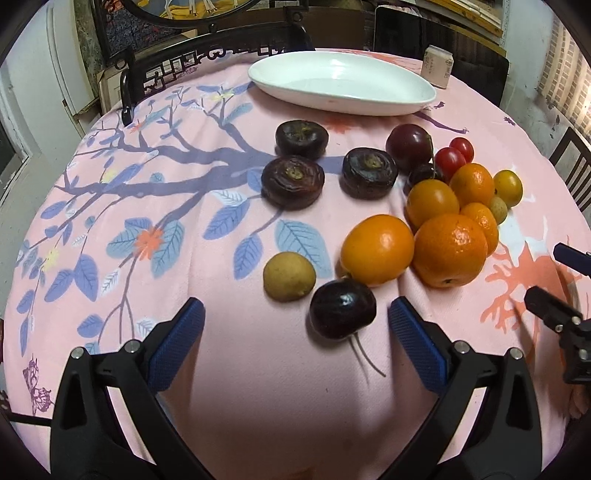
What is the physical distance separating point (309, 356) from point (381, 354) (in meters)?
0.037

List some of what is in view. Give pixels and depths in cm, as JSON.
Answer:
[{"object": "carved dark wooden chair", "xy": [147, 74], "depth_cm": 27.2}, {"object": "pink tablecloth", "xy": [110, 228], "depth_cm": 14.5}, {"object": "white oval dish", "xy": [342, 83], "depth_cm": 27.7}]

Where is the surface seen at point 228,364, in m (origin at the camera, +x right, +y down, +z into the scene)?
(-0.033, 0.065, 0.096)

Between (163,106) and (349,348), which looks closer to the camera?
(349,348)

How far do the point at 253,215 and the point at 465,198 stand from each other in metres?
0.152

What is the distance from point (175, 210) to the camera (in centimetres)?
15.1

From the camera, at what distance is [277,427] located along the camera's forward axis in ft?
0.257

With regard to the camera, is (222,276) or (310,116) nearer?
(222,276)

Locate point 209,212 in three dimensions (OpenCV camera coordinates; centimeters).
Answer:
(-5.9, -1.5, 14.8)

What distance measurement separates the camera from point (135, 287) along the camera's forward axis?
11.8 cm

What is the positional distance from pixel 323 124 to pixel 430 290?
179 mm

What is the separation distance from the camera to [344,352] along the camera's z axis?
0.326 feet

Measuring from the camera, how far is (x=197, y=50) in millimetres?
288

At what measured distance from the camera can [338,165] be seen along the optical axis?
0.173 meters

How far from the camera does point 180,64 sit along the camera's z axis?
29.6 cm

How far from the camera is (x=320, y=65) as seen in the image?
1.022 feet

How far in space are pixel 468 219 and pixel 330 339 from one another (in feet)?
0.311

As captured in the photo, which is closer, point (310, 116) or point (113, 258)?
point (113, 258)
